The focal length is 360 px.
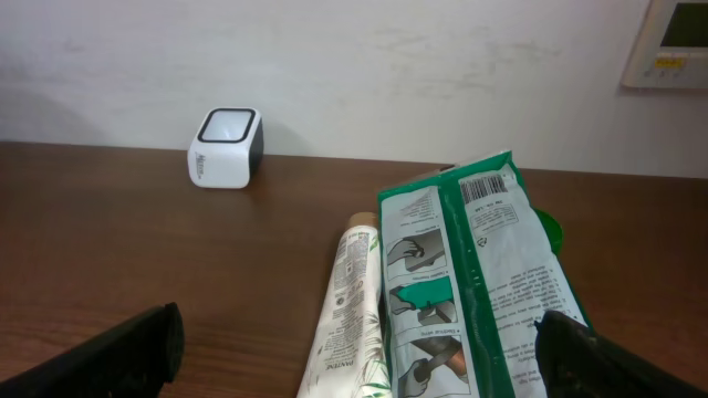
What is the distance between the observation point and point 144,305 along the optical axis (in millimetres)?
330

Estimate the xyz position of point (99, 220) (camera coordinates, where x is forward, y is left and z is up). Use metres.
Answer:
(0.453, 0.321, -0.029)

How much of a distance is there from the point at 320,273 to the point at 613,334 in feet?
0.88

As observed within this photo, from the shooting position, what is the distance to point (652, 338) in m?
0.30

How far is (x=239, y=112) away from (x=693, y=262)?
0.63 m

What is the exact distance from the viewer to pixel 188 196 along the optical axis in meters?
0.51

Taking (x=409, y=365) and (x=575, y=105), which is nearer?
(x=409, y=365)

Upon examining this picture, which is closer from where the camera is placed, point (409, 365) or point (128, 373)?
point (128, 373)

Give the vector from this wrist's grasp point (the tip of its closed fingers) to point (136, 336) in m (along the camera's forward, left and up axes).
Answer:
(-0.016, 0.047, 0.004)

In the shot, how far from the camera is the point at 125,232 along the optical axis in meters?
0.43

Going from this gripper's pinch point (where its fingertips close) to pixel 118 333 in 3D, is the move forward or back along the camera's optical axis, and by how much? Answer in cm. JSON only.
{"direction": "back", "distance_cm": 1.9}

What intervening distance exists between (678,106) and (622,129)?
0.244 ft

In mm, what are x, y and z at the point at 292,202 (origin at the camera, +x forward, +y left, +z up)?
(497, 80, -7)

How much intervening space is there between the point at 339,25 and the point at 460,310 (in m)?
0.45

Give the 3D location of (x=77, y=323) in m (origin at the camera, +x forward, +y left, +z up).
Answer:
(0.311, 0.238, -0.110)

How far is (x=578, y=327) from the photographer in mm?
80

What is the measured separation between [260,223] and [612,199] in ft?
1.62

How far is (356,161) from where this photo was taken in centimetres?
62.2

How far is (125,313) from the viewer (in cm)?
32.1

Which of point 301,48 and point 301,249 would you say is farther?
point 301,48

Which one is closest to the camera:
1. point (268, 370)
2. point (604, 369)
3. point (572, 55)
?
point (604, 369)

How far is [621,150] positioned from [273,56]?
575 millimetres

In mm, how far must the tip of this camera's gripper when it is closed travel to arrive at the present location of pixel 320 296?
256

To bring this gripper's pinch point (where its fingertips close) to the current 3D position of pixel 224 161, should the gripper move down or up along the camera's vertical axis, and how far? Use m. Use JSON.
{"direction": "up", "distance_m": 0.086}

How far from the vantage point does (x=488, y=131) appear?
1.907 feet

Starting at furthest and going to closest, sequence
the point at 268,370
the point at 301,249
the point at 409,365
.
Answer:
1. the point at 301,249
2. the point at 268,370
3. the point at 409,365

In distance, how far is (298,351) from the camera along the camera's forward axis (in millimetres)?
289
